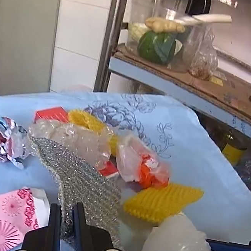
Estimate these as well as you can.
Depth of the metal shelf rack at [241, 90] from the viewer?
[A] 35 centimetres
[B] 66 centimetres
[B] 66 centimetres
Let me know the depth of the pink paper cup at [0, 225].
[A] 23 centimetres
[B] 16 centimetres
[C] 11 centimetres
[B] 16 centimetres
distance camera point [79, 168]
[A] 17 centimetres
[B] 34 centimetres
[A] 17 centimetres
Tell me if point [154, 220] is beyond 50 centimetres from the camera.
[A] Yes
[B] No
[B] No
Say the depth of point [45, 212].
[A] 9 centimetres
[B] 18 centimetres
[B] 18 centimetres
Estimate the distance between the camera and point [29, 107].
[A] 48 centimetres
[B] 34 centimetres
[B] 34 centimetres
Between point [199, 159] and point [2, 84], what's closest to the camera?
[A] point [2, 84]
[B] point [199, 159]
[B] point [199, 159]
